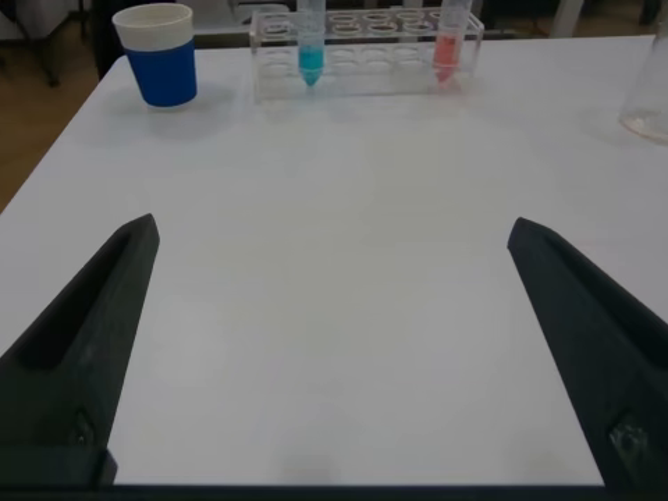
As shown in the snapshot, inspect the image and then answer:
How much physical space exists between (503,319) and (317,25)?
13.16 inches

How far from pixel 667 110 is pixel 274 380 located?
422mm

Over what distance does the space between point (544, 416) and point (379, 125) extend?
0.308 metres

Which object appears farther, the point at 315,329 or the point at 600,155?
the point at 600,155

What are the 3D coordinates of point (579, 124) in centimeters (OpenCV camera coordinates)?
(24.5, -12.7, 46.8)

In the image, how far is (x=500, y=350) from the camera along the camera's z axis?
0.270m

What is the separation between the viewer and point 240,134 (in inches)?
17.26

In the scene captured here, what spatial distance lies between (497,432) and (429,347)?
5.6cm

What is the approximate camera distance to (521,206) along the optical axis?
368mm

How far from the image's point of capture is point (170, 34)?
410mm

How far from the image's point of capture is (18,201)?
13.91 inches

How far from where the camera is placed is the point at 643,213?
36.5cm

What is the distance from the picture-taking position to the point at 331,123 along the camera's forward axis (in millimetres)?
459

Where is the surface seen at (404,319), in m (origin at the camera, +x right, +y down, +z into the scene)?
(0.043, 0.043, 0.283)

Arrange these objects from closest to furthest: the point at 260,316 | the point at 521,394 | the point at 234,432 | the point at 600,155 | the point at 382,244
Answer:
the point at 234,432, the point at 521,394, the point at 260,316, the point at 382,244, the point at 600,155

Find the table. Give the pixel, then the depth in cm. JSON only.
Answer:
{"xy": [334, 279], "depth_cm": 30.5}

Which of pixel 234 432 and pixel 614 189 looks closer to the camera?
pixel 234 432

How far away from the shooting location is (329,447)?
0.225 meters
